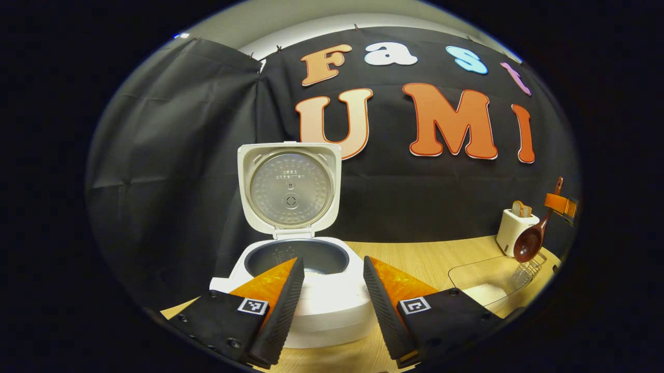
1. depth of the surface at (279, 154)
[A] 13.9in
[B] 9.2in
A
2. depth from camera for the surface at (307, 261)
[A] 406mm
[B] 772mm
A
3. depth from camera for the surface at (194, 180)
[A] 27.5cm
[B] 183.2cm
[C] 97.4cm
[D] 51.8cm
D
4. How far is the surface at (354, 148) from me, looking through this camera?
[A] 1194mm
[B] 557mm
B
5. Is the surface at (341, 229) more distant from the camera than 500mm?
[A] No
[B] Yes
B
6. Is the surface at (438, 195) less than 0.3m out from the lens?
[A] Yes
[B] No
B
